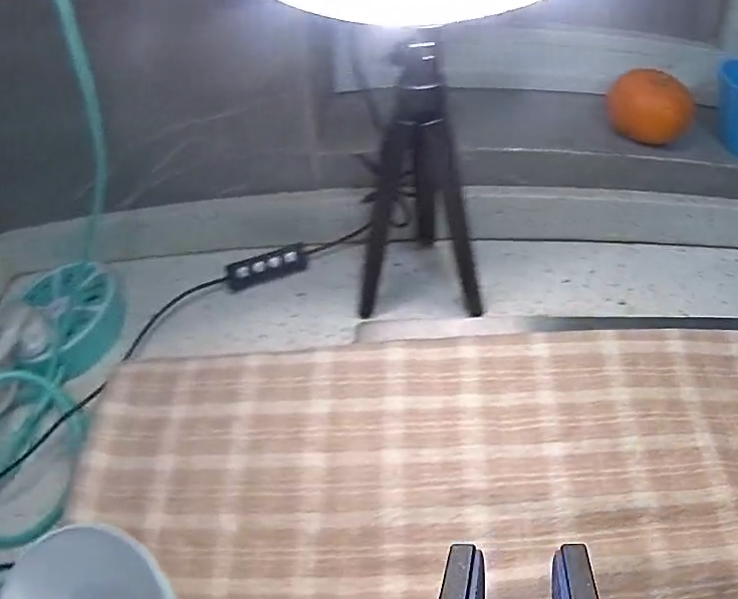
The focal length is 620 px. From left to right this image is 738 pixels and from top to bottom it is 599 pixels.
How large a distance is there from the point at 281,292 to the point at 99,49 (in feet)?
0.842

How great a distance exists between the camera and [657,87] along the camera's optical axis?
44.5 centimetres

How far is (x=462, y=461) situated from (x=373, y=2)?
10.21 inches

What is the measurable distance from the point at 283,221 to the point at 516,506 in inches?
12.63

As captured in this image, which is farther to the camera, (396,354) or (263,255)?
(263,255)

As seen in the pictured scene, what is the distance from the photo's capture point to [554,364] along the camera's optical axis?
0.388 m

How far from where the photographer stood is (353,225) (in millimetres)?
528

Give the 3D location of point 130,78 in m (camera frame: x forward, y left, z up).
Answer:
(0.451, 0.199, 0.179)

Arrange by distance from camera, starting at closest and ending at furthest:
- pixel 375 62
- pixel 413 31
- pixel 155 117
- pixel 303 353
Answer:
pixel 413 31 → pixel 303 353 → pixel 155 117 → pixel 375 62

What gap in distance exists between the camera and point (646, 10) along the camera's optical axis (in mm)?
508

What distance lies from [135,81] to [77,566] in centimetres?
35.5

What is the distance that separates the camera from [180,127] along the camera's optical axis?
48.4 cm

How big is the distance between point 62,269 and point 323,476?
0.341m

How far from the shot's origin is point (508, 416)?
0.362 m

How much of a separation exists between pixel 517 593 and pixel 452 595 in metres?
0.210

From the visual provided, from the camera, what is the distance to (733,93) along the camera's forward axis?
0.435m

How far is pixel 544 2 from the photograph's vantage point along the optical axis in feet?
1.696

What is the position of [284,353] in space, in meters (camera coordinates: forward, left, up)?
(0.419, 0.058, -0.035)

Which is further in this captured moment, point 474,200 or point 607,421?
point 474,200

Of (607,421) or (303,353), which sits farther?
(303,353)

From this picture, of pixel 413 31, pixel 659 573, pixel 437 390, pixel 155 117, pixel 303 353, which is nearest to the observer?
pixel 659 573

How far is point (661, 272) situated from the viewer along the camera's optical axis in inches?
19.24

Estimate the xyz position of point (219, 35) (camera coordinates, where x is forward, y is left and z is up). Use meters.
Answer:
(0.426, 0.120, 0.197)
